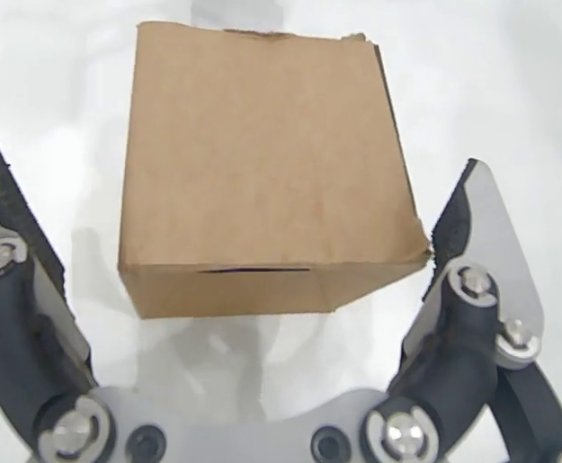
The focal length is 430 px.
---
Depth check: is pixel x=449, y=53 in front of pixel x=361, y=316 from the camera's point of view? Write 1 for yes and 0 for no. 0
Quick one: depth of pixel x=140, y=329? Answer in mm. 176mm
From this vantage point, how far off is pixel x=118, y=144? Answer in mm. 198mm
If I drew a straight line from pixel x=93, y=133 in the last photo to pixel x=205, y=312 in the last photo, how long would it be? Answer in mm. 101mm
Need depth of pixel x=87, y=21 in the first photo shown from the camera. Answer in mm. 215mm
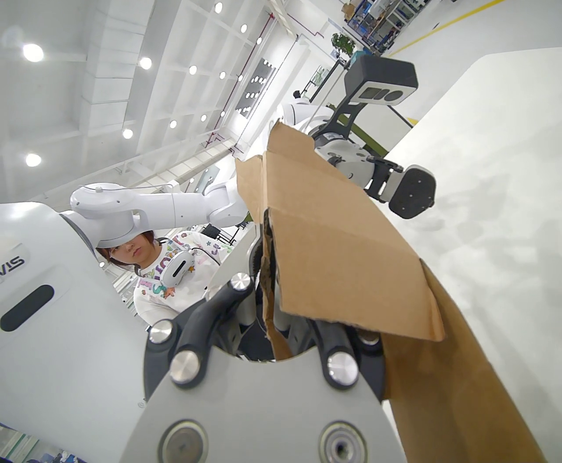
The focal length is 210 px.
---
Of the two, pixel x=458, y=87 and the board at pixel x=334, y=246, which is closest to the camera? The board at pixel x=334, y=246
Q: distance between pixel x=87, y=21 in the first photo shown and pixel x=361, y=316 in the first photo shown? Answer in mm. 208mm
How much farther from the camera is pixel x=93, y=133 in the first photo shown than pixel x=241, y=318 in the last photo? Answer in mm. 115mm
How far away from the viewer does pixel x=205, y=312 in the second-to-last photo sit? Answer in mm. 173mm
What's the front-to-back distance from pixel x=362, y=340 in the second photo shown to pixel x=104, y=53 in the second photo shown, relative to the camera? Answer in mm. 3063mm
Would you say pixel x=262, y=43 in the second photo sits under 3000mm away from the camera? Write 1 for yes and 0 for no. 0
